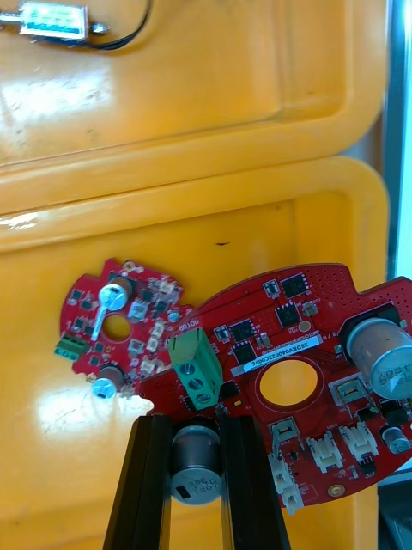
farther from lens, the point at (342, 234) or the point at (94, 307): The point at (94, 307).
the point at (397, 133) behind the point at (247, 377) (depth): 3.7 inches.
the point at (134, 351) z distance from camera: 8.7 inches.
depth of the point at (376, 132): 7.8 inches.
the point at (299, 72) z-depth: 6.8 inches.
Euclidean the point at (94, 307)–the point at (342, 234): 5.9 inches.
